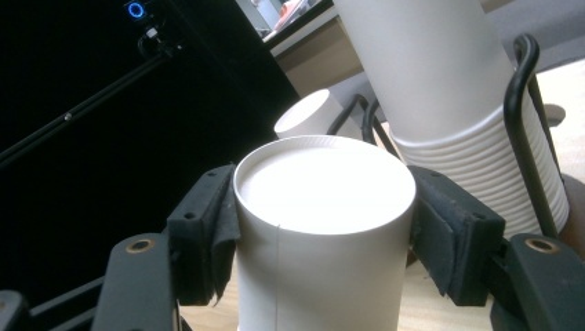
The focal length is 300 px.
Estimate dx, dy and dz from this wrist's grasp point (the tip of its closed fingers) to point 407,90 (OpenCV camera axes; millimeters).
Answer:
(49, -44, 38)

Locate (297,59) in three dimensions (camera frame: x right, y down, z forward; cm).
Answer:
(3.2, -64.0, 181.7)

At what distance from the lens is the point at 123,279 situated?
5.6cm

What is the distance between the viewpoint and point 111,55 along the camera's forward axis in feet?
3.99

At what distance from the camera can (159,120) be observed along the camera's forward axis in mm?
1324

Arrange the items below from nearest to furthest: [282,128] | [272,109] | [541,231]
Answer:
[541,231], [282,128], [272,109]

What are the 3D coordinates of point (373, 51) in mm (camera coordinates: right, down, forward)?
(41, -58, 152)

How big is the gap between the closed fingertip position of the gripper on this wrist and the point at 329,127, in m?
0.11

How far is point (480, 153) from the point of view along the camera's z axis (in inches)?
6.00

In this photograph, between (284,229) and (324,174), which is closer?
(284,229)

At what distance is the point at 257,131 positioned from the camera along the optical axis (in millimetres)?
1556

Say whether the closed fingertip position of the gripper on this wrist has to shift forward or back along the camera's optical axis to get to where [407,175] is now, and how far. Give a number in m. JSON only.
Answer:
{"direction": "back", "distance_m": 0.020}

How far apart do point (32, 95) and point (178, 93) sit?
0.52 meters

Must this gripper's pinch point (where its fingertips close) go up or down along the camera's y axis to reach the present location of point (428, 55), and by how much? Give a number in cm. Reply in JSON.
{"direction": "up", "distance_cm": 5.7}

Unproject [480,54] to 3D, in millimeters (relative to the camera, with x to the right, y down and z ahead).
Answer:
(87, -52, 138)

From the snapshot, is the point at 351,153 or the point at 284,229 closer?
the point at 284,229

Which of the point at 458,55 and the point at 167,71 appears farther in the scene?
the point at 167,71

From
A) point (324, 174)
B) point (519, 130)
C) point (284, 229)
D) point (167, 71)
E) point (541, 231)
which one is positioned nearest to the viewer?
point (284, 229)

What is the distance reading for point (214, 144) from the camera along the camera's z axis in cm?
146.3

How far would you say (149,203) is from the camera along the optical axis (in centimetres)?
127.4

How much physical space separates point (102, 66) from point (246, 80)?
0.59m

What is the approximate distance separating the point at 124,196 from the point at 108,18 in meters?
0.73

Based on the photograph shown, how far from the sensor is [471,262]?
70 millimetres

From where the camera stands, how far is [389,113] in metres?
0.17

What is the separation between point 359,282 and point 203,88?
4.851 ft

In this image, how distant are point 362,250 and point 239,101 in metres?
1.47

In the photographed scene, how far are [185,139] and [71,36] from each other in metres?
0.57
